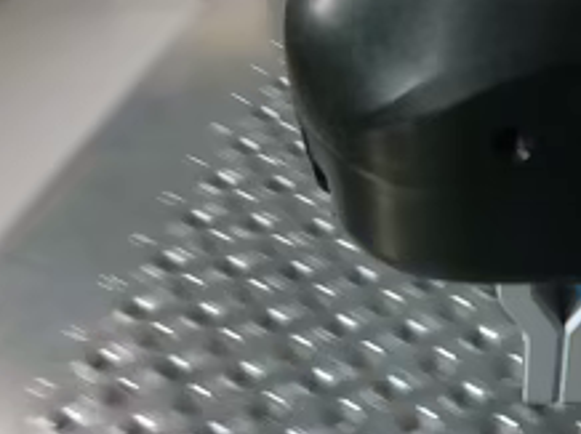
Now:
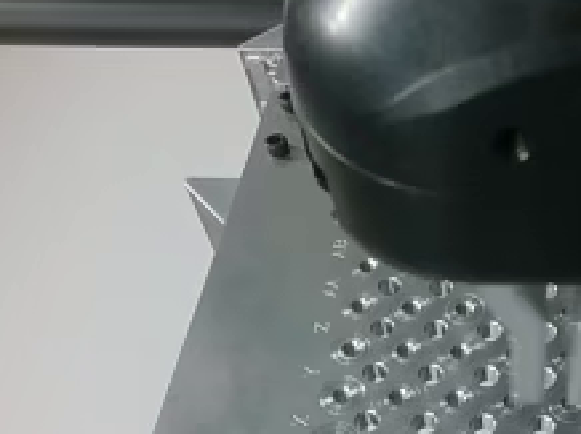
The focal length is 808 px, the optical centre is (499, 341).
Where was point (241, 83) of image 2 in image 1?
out of view
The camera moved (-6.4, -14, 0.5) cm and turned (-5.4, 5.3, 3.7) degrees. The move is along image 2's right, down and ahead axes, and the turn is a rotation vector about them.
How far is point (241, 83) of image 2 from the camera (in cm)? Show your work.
Same point in image 1: out of view, so can't triangulate
Depth ≈ 51.1 cm
